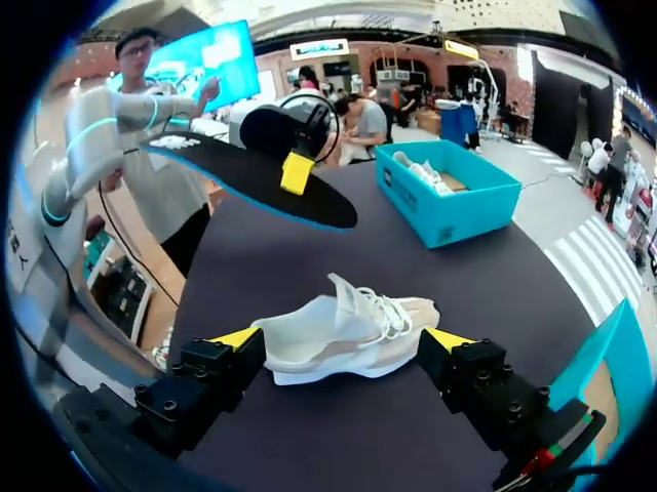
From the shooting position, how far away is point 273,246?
55.4 centimetres

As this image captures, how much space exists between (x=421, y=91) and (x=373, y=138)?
4.935 meters

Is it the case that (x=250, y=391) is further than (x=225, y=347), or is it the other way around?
(x=250, y=391)

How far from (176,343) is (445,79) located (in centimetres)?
719.1

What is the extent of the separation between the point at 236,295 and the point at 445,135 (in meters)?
3.709

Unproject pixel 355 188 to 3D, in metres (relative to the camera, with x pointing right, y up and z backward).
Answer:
(0.045, 0.222, -0.727)

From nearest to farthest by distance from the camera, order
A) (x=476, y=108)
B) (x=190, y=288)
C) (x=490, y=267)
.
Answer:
(x=490, y=267), (x=190, y=288), (x=476, y=108)

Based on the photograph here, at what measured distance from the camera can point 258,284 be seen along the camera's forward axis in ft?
1.516

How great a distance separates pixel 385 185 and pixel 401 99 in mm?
4898

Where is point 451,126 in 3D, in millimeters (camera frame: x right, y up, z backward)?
(1729, 2004, -2711)

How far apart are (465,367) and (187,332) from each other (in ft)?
1.723

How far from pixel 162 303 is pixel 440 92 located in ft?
23.984

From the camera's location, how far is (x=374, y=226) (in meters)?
0.560

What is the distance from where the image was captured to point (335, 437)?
22.8 centimetres

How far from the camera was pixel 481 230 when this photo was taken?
1.552ft

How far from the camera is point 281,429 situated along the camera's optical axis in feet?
0.778

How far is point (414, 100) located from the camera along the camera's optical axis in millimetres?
3962

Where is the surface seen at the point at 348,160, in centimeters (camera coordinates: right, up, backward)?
(5.5, 85.6, -189.2)

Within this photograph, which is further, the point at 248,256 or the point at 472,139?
the point at 472,139

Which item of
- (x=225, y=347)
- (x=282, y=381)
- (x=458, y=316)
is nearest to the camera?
(x=225, y=347)

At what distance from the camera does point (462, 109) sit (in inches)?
95.01

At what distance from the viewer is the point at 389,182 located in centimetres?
60.9

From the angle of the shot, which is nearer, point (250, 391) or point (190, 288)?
point (250, 391)
